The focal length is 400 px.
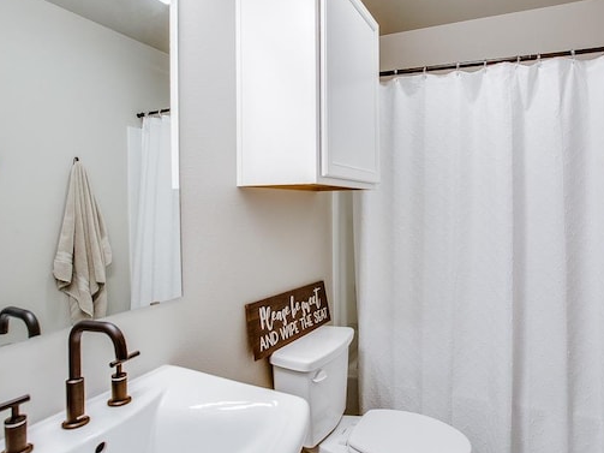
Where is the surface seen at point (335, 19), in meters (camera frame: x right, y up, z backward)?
(0.11, 0.69, -1.30)

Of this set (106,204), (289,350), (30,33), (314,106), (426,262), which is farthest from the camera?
(426,262)

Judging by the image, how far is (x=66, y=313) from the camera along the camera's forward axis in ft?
3.00

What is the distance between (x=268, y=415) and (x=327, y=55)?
1021mm

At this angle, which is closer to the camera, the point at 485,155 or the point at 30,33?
the point at 30,33

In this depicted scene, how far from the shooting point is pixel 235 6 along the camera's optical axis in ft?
4.45

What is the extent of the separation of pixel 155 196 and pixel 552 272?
162 cm

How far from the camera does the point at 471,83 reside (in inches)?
71.3

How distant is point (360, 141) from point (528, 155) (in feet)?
2.70

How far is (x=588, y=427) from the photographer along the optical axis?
1.64m

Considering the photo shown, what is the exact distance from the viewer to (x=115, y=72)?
103 centimetres

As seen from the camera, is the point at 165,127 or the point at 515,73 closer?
the point at 165,127

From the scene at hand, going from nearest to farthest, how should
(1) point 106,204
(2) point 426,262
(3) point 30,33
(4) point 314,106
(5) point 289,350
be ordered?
(3) point 30,33, (1) point 106,204, (4) point 314,106, (5) point 289,350, (2) point 426,262

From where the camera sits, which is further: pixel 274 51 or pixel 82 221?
pixel 274 51

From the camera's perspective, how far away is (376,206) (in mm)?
2004

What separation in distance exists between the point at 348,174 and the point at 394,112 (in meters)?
0.73

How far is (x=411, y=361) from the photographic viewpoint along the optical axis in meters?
1.98

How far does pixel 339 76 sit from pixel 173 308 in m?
0.90

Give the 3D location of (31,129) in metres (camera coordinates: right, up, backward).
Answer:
(-0.54, 0.20, -0.85)

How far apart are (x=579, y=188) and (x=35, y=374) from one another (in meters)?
1.98

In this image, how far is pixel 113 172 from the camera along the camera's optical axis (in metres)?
1.00

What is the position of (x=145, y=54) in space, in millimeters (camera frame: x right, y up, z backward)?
(-414, 459, -1092)

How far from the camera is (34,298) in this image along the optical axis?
86 cm
